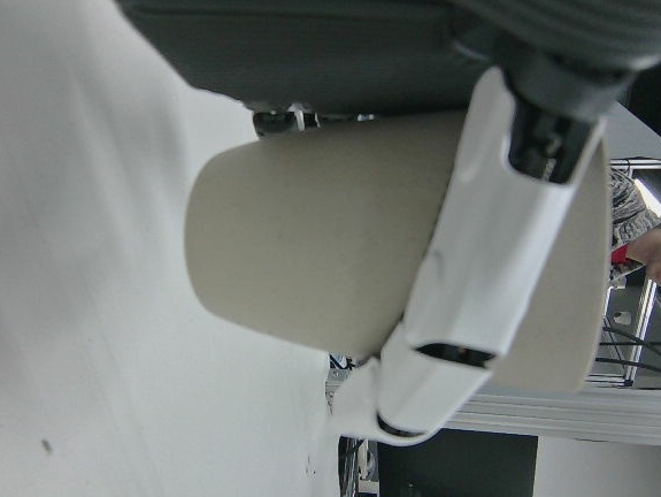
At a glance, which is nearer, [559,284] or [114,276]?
[559,284]

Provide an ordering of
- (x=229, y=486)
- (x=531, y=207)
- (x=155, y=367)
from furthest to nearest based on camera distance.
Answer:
1. (x=229, y=486)
2. (x=155, y=367)
3. (x=531, y=207)

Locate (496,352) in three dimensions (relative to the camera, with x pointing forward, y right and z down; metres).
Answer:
(0.091, 0.028, 0.018)

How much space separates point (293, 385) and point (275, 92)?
0.48m

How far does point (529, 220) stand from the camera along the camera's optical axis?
0.259 feet

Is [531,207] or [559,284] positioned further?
[559,284]

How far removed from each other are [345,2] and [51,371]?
198 mm

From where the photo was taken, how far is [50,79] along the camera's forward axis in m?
0.21

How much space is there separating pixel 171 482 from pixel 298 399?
0.27 metres

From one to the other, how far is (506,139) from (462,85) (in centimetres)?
2.5

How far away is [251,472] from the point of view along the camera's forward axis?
0.44 meters

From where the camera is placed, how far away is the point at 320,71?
0.308ft

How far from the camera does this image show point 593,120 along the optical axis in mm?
74

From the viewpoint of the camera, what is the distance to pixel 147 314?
282mm

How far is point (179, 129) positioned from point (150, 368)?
137 mm

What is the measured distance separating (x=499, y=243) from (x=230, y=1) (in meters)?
0.06

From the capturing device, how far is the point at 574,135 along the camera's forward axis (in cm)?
7.4

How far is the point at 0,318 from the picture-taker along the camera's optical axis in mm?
189

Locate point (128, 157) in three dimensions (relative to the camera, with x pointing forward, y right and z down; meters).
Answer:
(0.262, -0.099, -0.045)

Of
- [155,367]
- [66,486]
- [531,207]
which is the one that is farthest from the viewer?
[155,367]

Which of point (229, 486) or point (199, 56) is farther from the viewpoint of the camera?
point (229, 486)

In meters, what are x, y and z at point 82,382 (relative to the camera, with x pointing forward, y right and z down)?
(0.232, -0.108, 0.058)

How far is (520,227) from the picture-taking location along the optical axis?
0.08m
